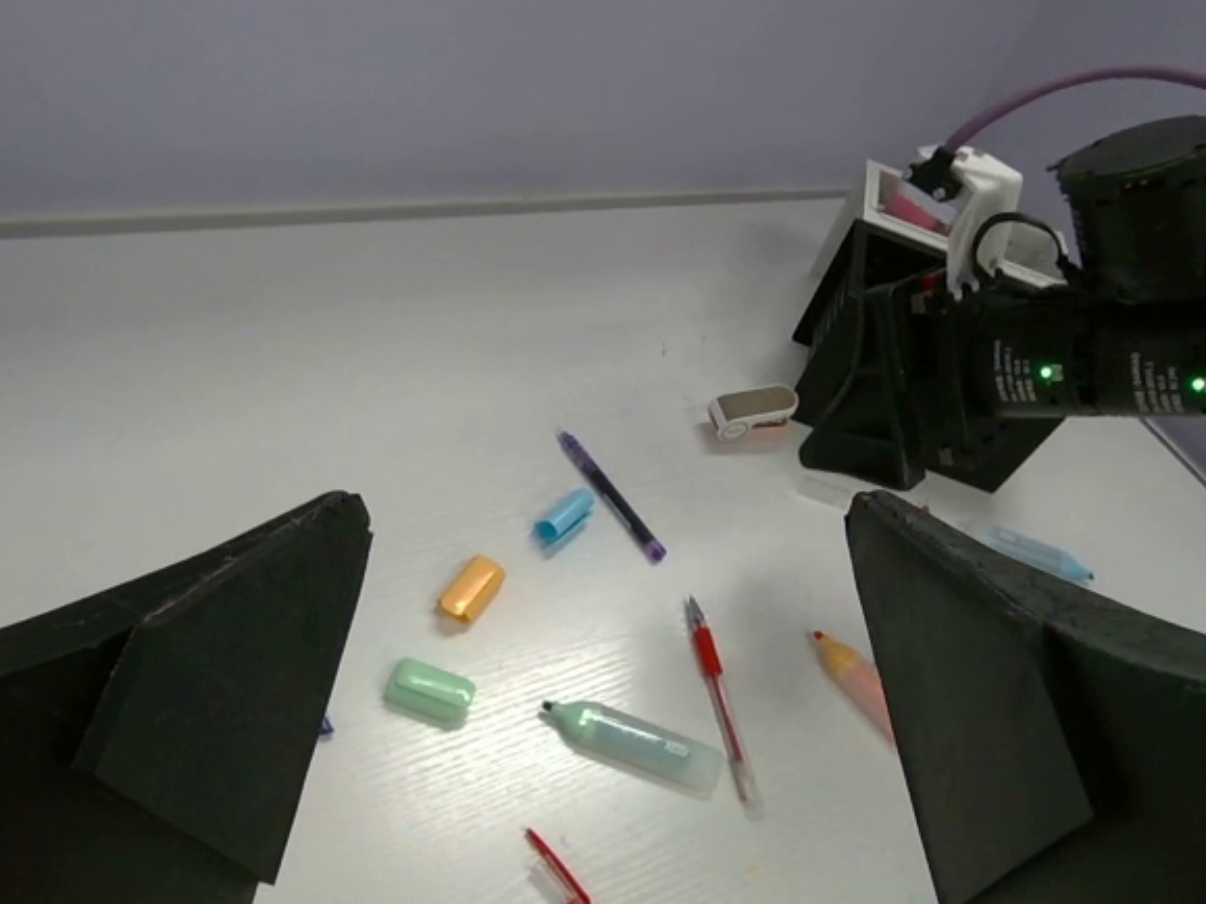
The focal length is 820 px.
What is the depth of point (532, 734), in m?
0.43
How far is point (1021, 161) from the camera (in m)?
0.92
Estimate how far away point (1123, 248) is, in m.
0.31
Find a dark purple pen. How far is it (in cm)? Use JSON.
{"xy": [652, 546], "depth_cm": 52.5}
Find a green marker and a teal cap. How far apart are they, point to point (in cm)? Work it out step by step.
Green marker: at (600, 730), depth: about 43.4 cm
Teal cap: at (438, 696), depth: about 41.9 cm
Difference in the image plane: about 8.6 cm
Depth difference = 43.4 - 41.9 = 1.5 cm
Distance = sqrt(difference in the image plane^2 + depth difference^2) = sqrt(8.6^2 + 1.5^2) = 8.7 cm
